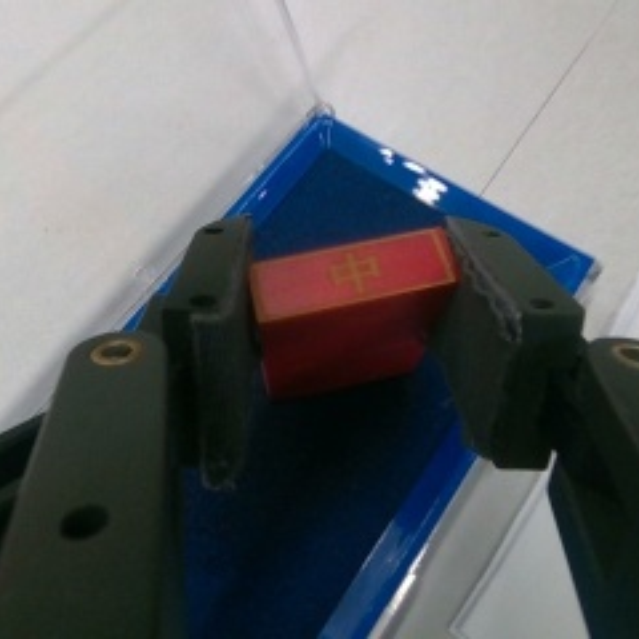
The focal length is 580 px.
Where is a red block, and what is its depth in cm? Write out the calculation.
Location: (350, 299)
Opposite edges: (261, 332), (449, 296)
Size in the image = √((449 - 261)² + (332 - 296)²) = 191 px
True size ≈ 2.9 cm
Depth = focal length · true size / size in the image = 580 · 2.9 / 191 = 8.8 cm
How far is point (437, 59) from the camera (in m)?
0.19
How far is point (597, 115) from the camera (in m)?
0.18
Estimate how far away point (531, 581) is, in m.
0.12
